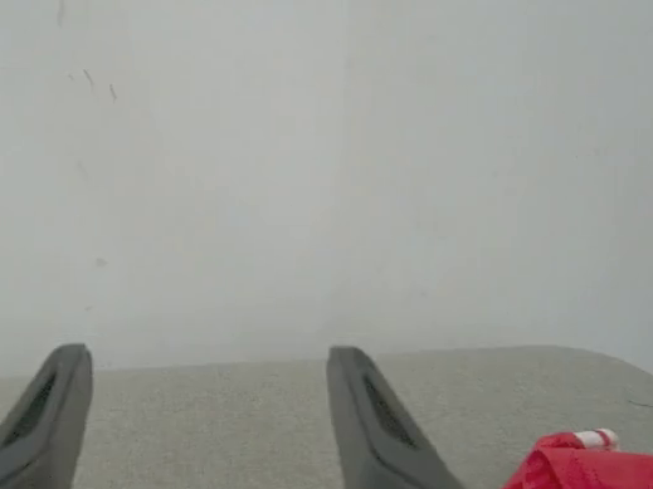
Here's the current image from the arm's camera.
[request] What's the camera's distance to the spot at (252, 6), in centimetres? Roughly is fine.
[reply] 51
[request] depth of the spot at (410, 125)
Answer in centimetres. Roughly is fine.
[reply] 58
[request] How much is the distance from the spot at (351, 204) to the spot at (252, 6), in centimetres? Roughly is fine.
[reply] 19
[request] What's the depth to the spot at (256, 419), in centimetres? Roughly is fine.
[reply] 39
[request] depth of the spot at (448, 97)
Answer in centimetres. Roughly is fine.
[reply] 58
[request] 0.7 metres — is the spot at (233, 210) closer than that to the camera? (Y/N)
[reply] Y.
